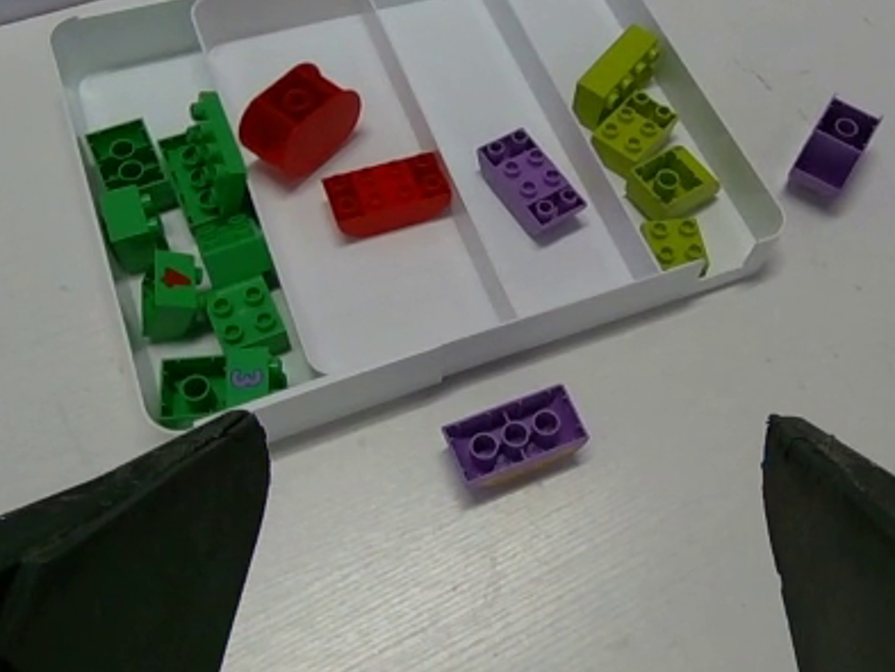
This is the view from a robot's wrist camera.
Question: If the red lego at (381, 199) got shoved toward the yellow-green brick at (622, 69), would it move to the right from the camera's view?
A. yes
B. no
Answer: A

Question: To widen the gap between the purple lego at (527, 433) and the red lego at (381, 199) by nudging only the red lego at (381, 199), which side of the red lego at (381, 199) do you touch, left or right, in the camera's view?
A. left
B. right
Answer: B

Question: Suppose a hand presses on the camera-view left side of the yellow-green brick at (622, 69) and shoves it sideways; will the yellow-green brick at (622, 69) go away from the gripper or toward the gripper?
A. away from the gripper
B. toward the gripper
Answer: A

